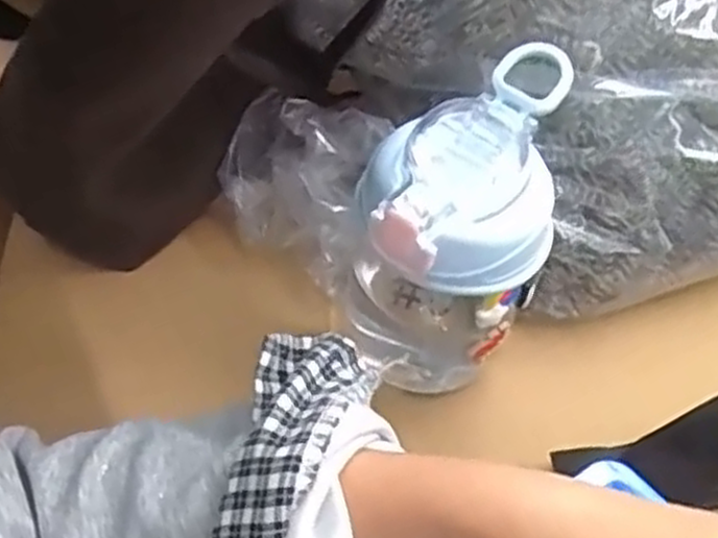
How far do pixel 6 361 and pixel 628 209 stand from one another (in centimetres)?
33.7

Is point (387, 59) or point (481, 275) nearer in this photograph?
point (481, 275)

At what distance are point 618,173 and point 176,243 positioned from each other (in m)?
0.232

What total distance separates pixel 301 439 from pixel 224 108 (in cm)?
20.8

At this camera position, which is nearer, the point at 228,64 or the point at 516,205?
the point at 516,205

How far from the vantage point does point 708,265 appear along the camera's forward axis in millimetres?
448

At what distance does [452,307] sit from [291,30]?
0.170m

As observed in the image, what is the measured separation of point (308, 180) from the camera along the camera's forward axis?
0.434 meters

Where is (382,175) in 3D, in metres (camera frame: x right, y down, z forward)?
(0.009, -0.037, 0.332)

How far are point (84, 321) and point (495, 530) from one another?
29.0 centimetres

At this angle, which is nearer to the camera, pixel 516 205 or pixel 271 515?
pixel 271 515

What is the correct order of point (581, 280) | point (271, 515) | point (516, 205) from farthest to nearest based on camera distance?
1. point (581, 280)
2. point (516, 205)
3. point (271, 515)

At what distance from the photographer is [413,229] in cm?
30.4

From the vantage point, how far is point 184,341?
1.530 ft

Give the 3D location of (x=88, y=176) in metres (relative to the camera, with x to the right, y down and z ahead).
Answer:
(-0.120, -0.041, 0.365)

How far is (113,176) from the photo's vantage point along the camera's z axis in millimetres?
371

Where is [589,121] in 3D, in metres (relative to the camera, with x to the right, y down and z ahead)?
(0.107, -0.069, 0.389)

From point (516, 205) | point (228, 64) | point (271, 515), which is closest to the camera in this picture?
point (271, 515)

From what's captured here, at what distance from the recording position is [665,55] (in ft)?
1.293

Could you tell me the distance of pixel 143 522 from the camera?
0.934 ft

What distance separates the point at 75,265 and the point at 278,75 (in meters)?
0.149

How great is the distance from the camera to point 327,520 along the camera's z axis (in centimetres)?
25.9

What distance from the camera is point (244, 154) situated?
0.456 meters
